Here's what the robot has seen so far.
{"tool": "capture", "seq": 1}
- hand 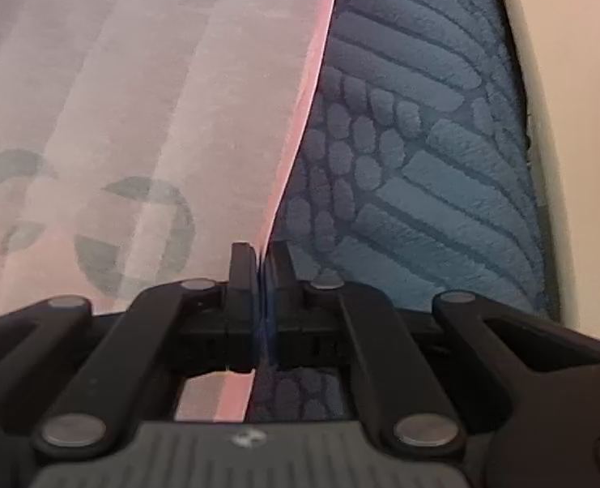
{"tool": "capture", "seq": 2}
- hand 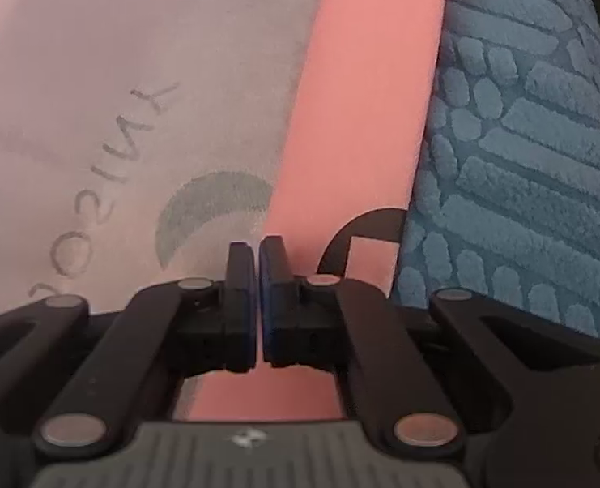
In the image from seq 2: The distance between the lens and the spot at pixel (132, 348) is 79 millimeters.
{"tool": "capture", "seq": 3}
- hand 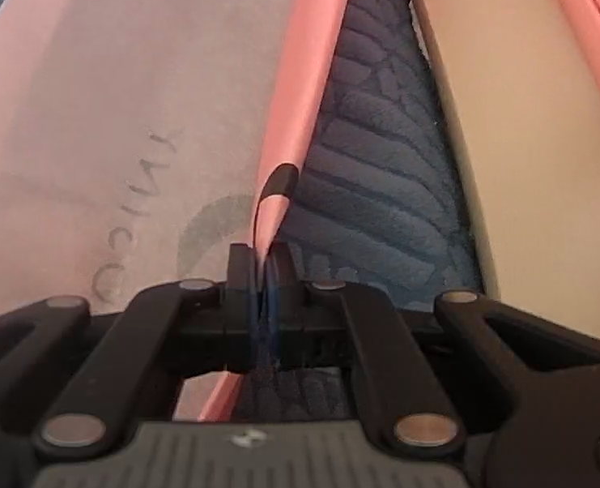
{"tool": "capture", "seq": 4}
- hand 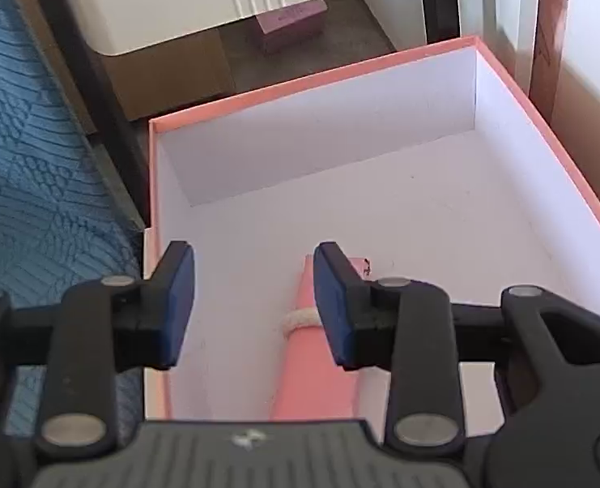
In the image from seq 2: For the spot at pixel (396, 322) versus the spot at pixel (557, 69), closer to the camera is the spot at pixel (396, 322).
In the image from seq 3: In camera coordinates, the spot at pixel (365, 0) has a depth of 220 millimeters.
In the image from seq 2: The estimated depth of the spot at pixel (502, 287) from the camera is 150 millimeters.
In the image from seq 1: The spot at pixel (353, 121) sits 187 millimeters from the camera.
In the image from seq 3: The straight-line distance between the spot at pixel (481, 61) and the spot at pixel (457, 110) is 21 millimeters.
